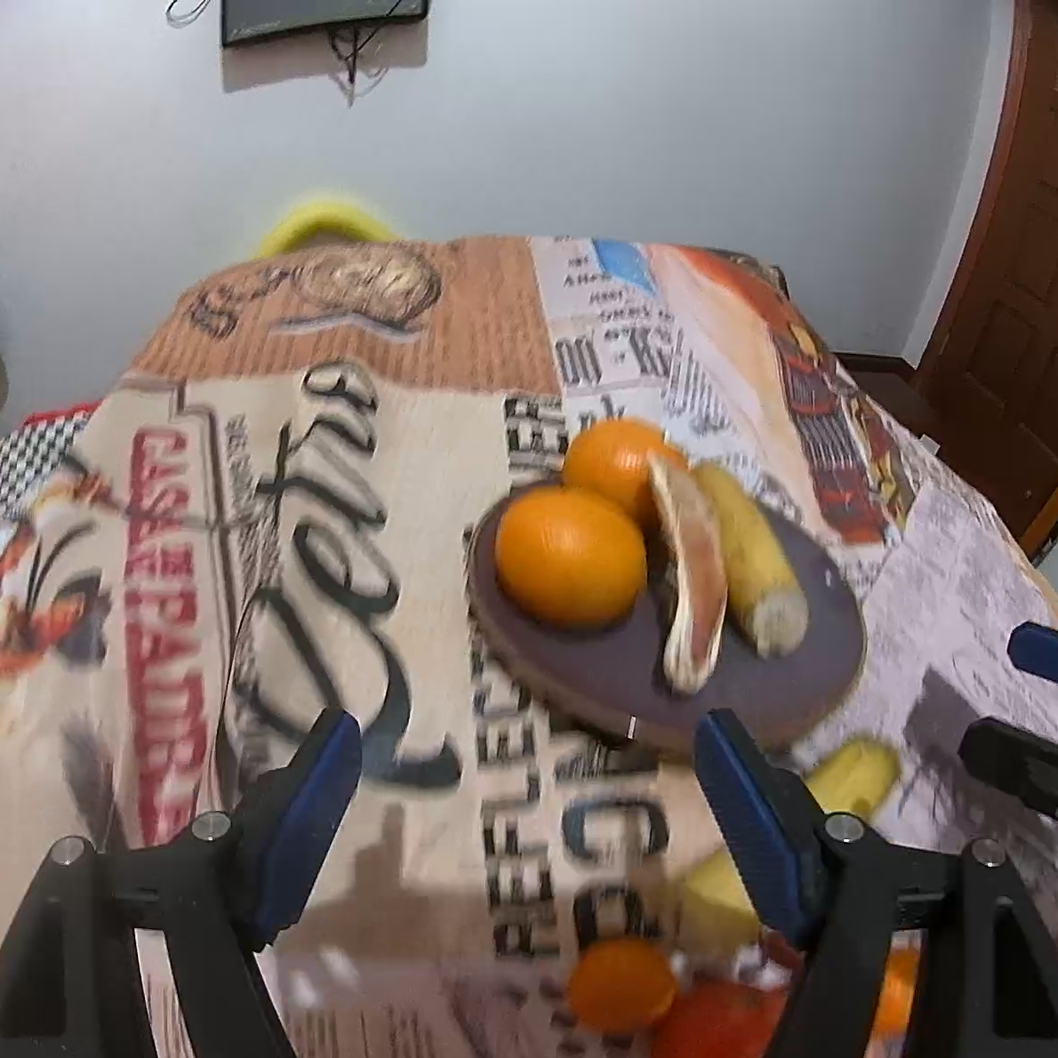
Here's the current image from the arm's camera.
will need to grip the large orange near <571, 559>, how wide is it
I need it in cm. ~6 cm.
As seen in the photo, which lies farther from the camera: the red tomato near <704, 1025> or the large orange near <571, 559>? The large orange.
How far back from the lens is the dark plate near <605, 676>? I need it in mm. ~211 mm.
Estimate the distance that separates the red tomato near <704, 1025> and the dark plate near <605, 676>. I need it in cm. ~14 cm.
